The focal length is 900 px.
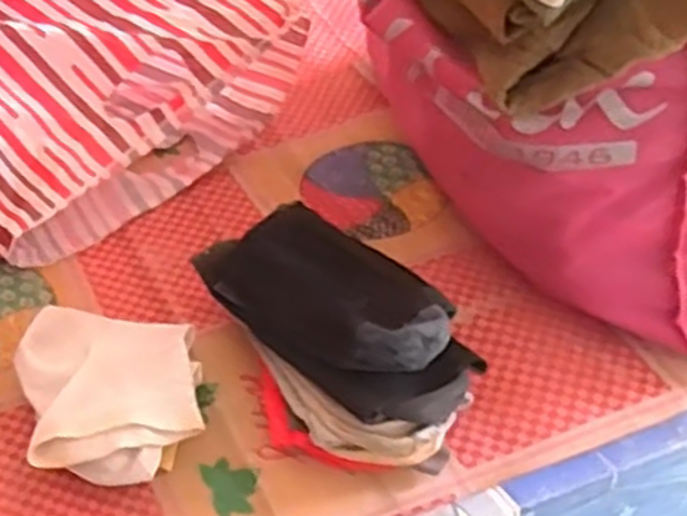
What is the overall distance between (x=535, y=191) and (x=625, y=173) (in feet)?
0.155

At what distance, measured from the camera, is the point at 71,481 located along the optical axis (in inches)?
20.42

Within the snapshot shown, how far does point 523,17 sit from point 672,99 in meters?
0.087

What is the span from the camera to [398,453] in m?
0.521

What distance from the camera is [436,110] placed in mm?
607

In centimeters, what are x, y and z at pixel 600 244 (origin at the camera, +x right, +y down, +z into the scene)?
(13.9, -0.6, 56.8)

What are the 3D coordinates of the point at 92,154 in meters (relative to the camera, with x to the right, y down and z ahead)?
(-0.191, -0.079, 0.663)

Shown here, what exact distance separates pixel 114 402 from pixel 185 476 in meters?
0.062

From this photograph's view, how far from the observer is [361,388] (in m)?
0.513

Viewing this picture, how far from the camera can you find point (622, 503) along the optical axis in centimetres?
60.2

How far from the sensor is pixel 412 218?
0.700m

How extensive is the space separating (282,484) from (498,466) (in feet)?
0.418

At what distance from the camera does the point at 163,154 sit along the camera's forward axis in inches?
28.75

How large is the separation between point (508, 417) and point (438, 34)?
9.28 inches

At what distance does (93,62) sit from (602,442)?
44.0cm

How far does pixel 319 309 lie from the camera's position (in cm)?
53.1

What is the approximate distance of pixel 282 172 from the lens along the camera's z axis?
73.3 cm

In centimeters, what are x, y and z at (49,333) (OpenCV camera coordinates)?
(-18.8, 4.8, 54.9)
